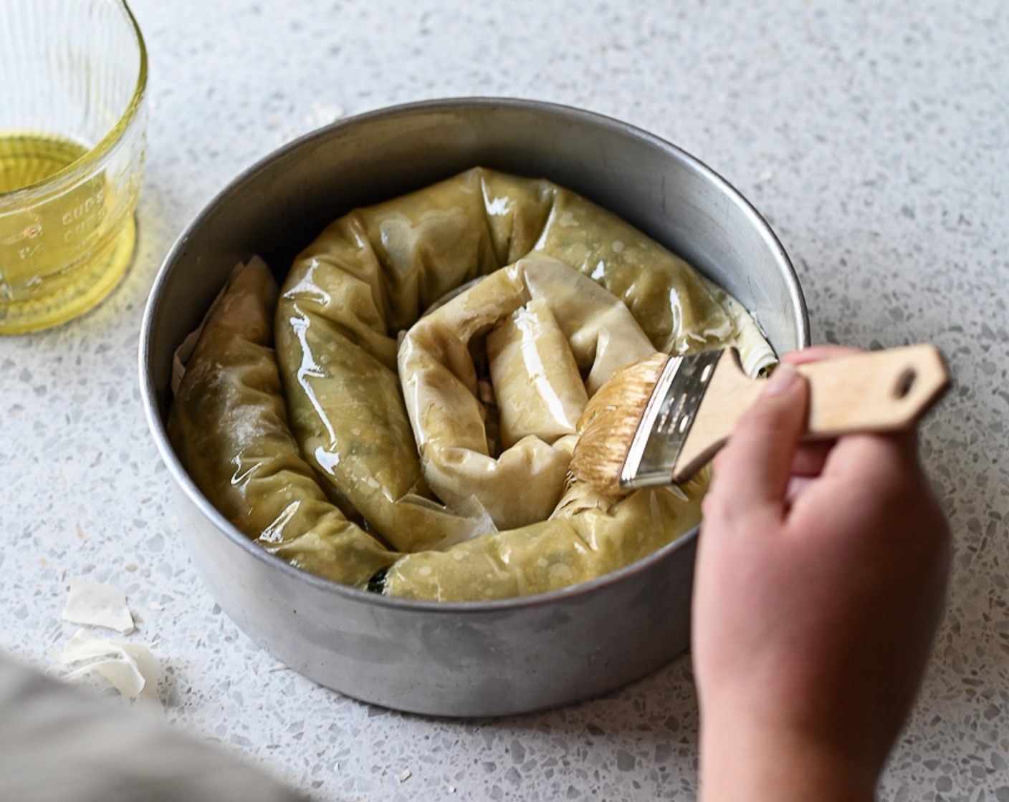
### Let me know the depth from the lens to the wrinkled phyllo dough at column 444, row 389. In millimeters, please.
609 mm, roughly.

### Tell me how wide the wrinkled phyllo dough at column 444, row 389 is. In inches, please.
About 8.1 in, judging by the image.

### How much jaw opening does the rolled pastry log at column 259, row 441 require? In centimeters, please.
About 3.7 cm across.

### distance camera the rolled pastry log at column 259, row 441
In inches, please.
22.8 in or so.

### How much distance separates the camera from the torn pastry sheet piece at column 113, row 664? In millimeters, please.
About 561 mm.

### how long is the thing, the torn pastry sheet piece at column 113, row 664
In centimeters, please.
Best guess, 3.6 cm.

